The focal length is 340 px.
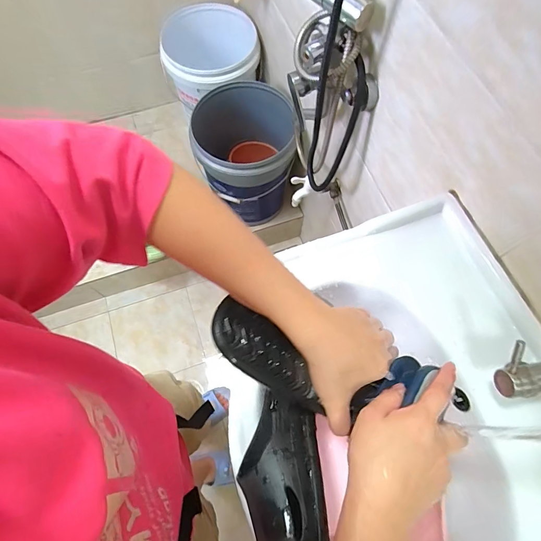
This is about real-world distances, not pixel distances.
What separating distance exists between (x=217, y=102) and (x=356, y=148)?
52.8cm

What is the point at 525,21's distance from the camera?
1.076 ft

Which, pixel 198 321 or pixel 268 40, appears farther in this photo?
pixel 198 321

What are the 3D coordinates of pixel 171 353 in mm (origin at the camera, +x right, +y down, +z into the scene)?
(-359, 301, 1246)

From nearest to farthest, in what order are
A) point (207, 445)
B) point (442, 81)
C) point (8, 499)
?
point (8, 499)
point (442, 81)
point (207, 445)

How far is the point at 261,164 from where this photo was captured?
0.919m

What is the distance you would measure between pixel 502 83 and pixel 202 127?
3.048 ft

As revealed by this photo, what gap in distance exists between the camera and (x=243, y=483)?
12.56 inches

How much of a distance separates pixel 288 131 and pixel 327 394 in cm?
108.4

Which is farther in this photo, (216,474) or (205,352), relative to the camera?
(205,352)

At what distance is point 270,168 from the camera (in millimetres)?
934

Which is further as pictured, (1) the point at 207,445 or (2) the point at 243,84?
(1) the point at 207,445

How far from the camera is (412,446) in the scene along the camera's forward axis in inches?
9.76

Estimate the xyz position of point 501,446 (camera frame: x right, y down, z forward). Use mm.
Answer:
(271, 206, 401)

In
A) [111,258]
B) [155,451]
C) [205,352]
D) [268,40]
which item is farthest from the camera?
[205,352]

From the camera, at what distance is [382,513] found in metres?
0.227

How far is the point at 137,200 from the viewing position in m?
0.223

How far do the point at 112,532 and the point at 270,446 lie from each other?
0.139 m

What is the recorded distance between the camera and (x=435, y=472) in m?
0.249

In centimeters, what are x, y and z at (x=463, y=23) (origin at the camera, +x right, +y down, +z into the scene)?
(21.9, -28.1, 38.9)

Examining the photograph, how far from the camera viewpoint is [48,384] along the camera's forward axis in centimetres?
19.1

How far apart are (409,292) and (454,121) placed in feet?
0.751

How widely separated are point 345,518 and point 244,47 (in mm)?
1379
